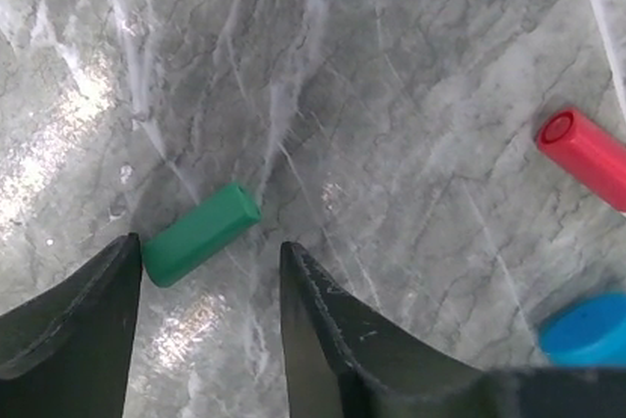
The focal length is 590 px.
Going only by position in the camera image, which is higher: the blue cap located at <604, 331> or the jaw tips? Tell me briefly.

In the camera image, the jaw tips appear higher than the blue cap located at <604, 331>.

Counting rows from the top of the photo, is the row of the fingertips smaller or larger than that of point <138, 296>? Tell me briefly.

The row number is smaller for the fingertips.

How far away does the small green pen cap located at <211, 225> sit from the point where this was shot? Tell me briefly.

5.7 inches or so.

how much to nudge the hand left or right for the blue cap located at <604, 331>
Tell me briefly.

From here, 3.9 inches right.

